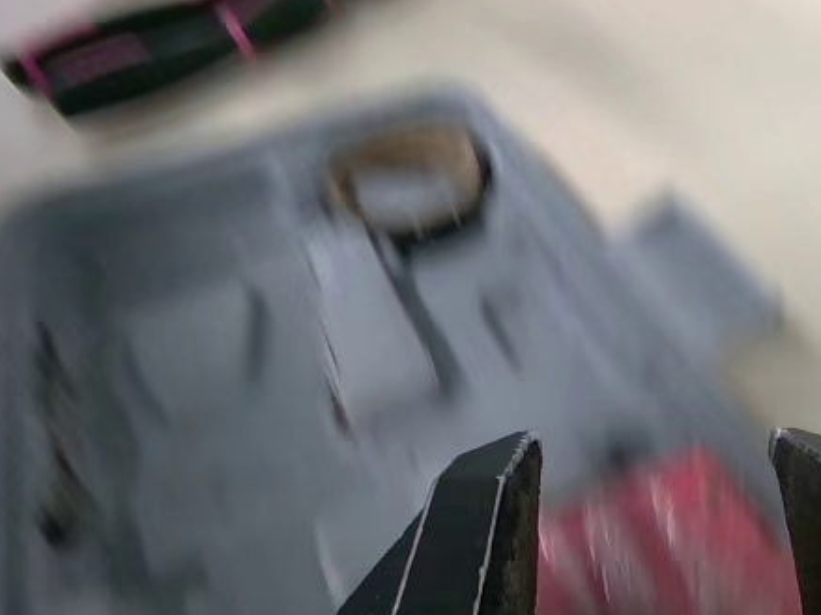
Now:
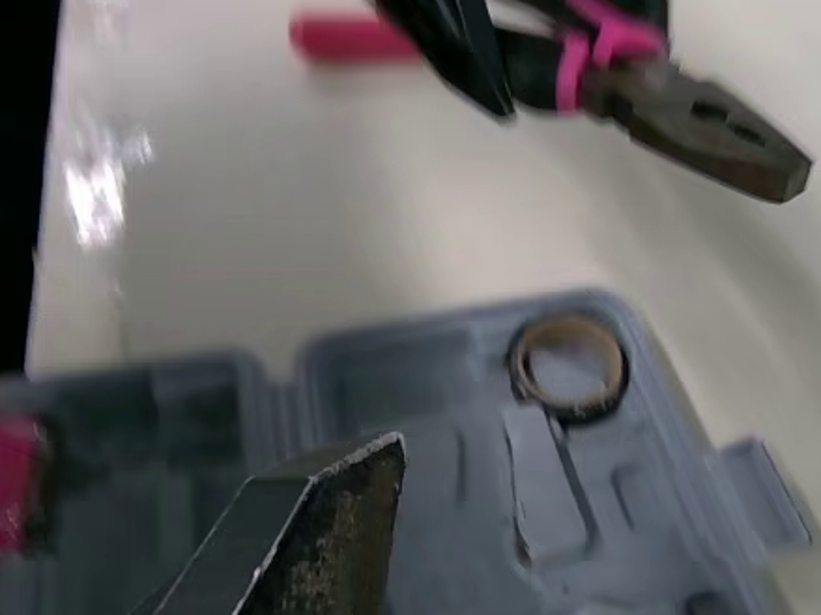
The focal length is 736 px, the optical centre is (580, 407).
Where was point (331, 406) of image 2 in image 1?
[75, 292]
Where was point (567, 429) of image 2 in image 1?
[409, 255]
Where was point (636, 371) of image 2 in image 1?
[501, 173]
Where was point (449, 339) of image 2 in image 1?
[241, 183]
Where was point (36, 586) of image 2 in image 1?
out of view
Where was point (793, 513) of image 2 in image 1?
[745, 283]
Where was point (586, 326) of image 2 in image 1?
[426, 135]
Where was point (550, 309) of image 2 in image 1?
[375, 124]
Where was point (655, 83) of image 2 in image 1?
out of view
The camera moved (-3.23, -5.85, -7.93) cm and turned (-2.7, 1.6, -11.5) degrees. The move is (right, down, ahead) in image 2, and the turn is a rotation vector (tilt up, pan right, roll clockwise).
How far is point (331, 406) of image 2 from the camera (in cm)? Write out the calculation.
Match in image 1: (75, 292)
Lens distortion: small
Corrected for the turn = (75, 292) rotated by (2.7, -1.6, 11.5) degrees = (76, 150)
Parallax in y = 150 - 406 = -256 px
Pixels from centre = 150 - 407 = -257 px
Depth = (focal length · move down - pixels from centre · move ahead) / parallax = (736 · (-5.85) - (-257) · (-7.93)) / (-256) = (-4305.6 - 2038.01) / (-256) = -6343.61 / (-256) = 24.8 cm
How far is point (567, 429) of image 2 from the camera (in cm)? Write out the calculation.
Match in image 1: (409, 255)
Lens distortion: small
Corrected for the turn = (409, 255) rotated by (2.7, -1.6, 11.5) degrees = (423, 184)
Parallax in y = 184 - 429 = -245 px
Pixels from centre = 184 - 407 = -223 px
Depth = (focal length · move down - pixels from centre · move ahead) / parallax = (736 · (-5.85) - (-223) · (-7.93)) / (-245) = (-4305.6 - 1768.39) / (-245) = -6073.99 / (-245) = 24.8 cm
